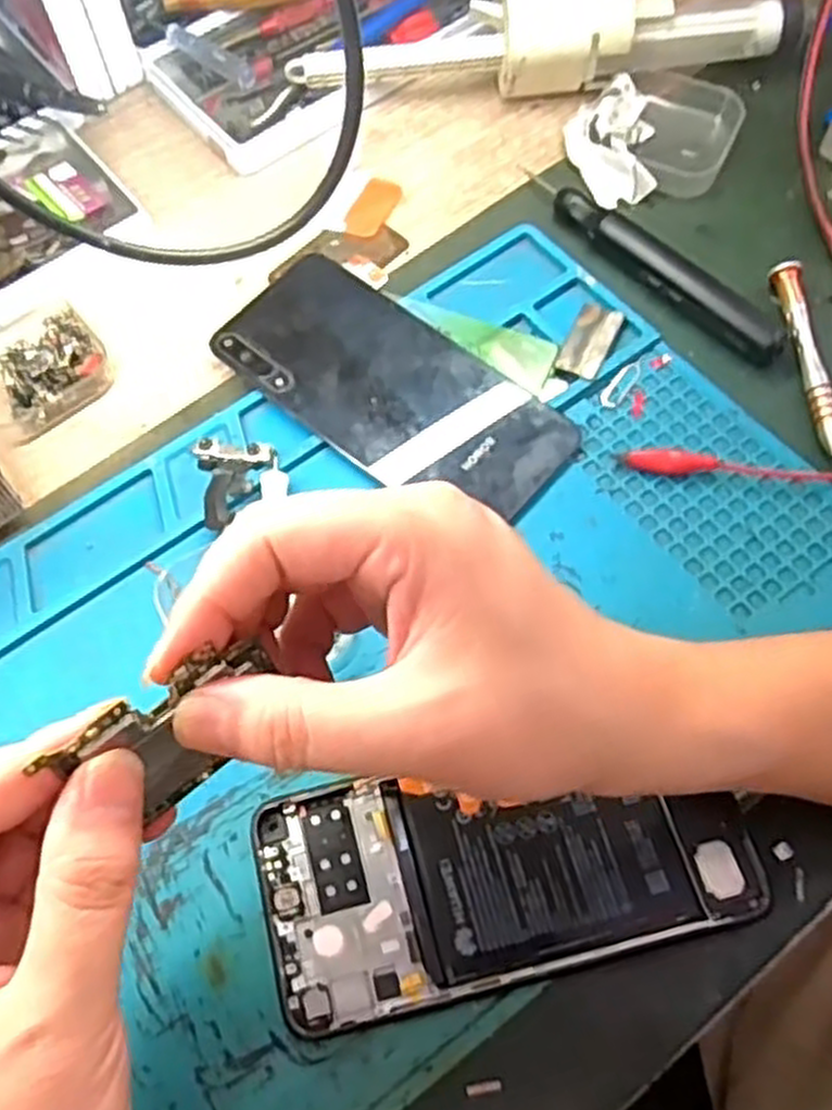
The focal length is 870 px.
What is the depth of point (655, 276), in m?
0.380
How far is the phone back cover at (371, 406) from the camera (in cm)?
37.0
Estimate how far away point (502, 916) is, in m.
0.280
